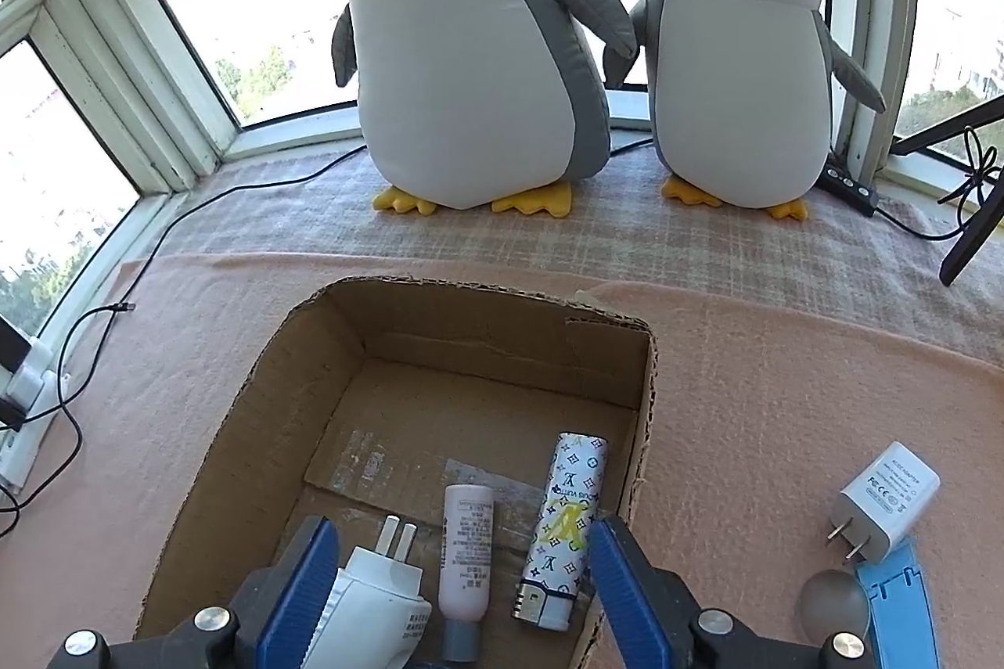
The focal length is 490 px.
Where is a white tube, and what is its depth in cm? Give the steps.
Position in the image: (466, 503)
Edge pixels: (440, 572), (490, 575)
Size in pixels = √((490 − 440)² + (575 − 572)²) = 50 px
True size ≈ 1.9 cm
Depth = focal length × true size ÷ size in pixels = 490 × 1.9 ÷ 50 = 18.6 cm
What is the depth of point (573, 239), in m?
0.287
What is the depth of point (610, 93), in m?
0.334
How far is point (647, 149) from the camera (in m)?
0.320
